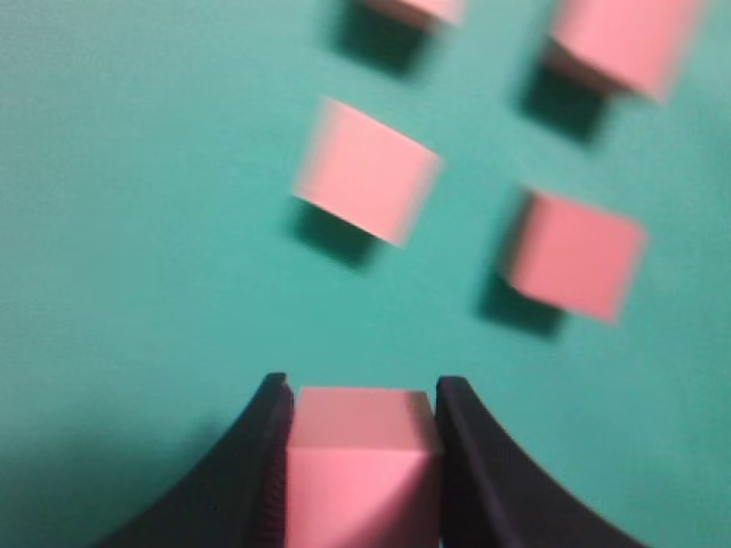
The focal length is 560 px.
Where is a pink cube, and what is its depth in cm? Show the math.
Pixel: (363, 450)
Edges: (287, 468), (440, 468)
Size in pixels = 440 - 287 = 153 px
True size ≈ 2.5 cm
Distance from the camera = focal length × true size / size in pixels = 560 × 2.5 / 153 = 9.2 cm
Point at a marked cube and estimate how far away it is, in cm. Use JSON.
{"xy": [628, 42], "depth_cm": 16.5}
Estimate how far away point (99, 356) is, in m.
0.22
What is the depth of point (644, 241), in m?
0.21
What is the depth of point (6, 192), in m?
0.21
